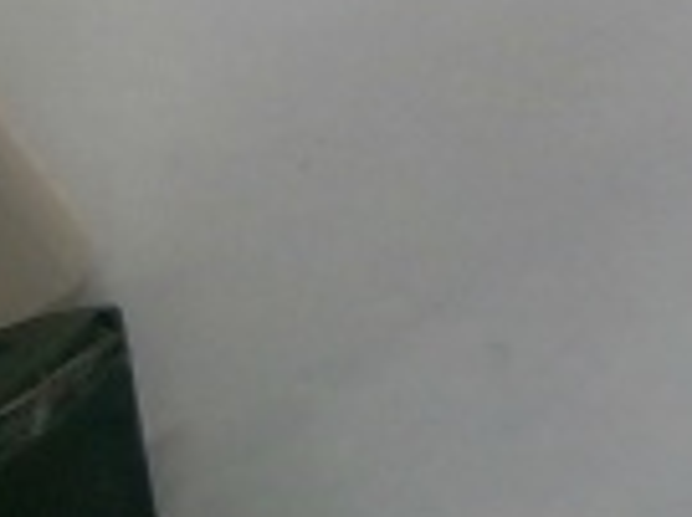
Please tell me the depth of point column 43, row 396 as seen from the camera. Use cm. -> Estimated at 8.2 centimeters.
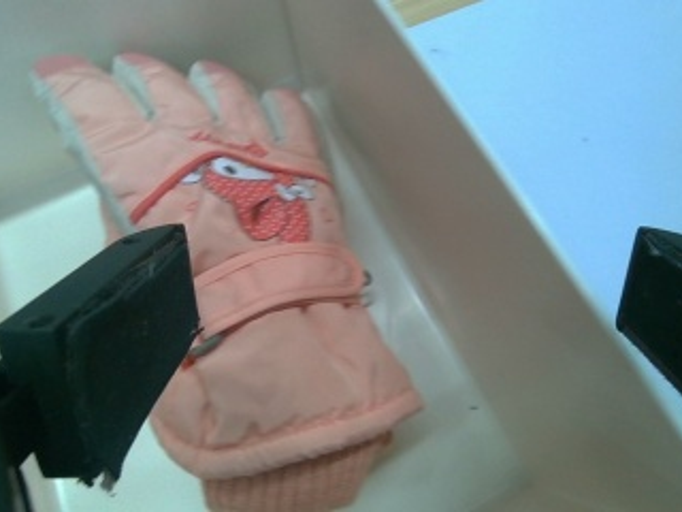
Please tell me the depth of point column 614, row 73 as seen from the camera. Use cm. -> Estimated at 29.8 centimeters.
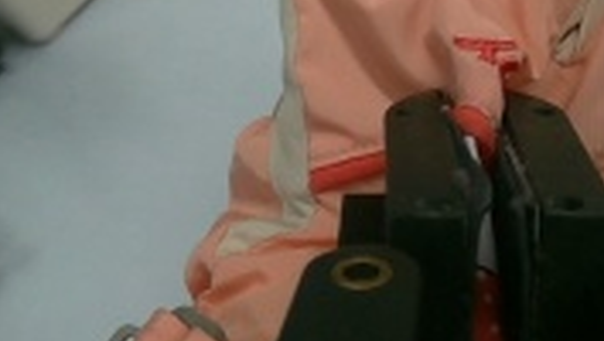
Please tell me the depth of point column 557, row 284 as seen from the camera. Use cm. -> Estimated at 8.0 centimeters.
